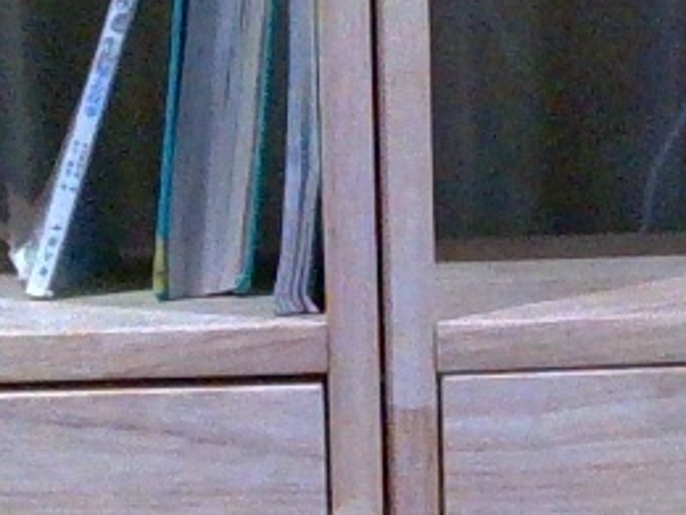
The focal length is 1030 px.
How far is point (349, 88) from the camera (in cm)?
35.6
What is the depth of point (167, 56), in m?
0.426
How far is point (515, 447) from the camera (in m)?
0.369
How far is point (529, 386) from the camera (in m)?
0.379
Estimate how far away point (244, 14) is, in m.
0.424
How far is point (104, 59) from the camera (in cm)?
43.6
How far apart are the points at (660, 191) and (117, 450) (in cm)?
48.2
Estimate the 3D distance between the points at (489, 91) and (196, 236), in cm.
44.1
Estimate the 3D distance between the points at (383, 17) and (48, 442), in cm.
18.7
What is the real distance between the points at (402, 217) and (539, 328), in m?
0.064
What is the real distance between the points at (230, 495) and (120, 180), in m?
0.141
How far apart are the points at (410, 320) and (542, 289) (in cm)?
8.8
